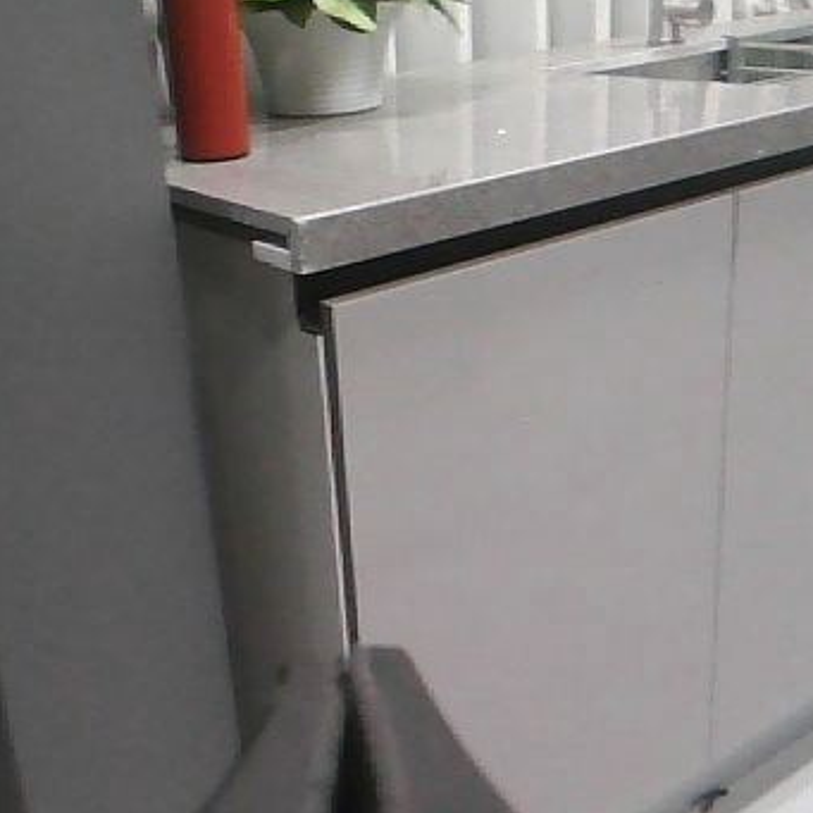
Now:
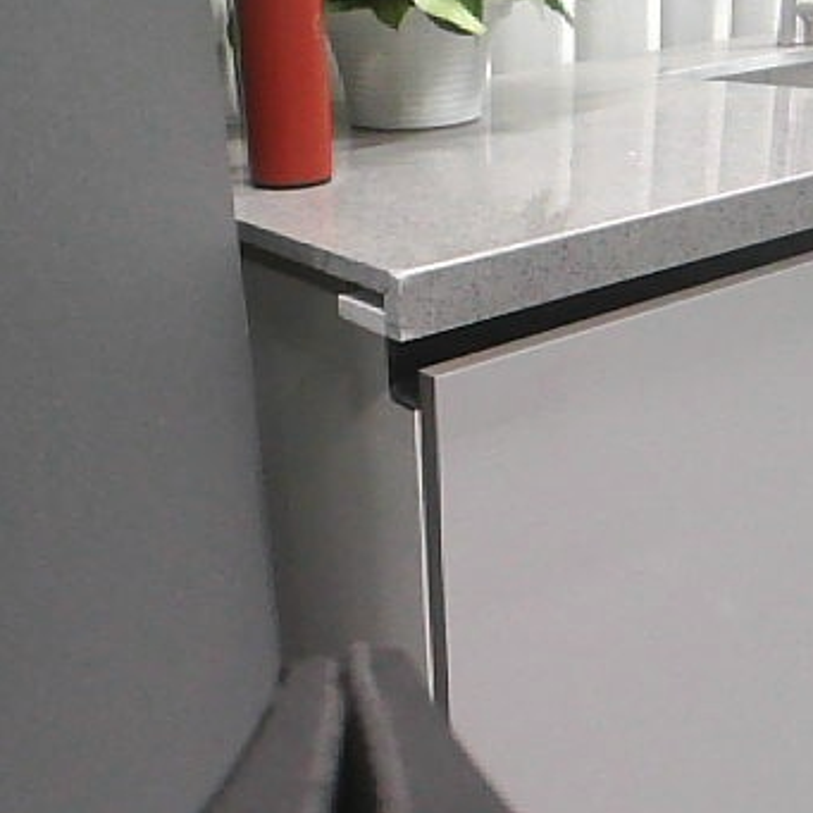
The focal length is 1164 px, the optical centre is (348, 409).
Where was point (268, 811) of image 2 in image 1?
on the gripper
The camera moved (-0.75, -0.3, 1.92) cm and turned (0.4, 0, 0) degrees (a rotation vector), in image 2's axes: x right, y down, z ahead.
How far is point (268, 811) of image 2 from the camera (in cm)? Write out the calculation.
Match in image 1: it moves with the camera, so can't triangulate
Depth by eye ≈ 8.3 cm
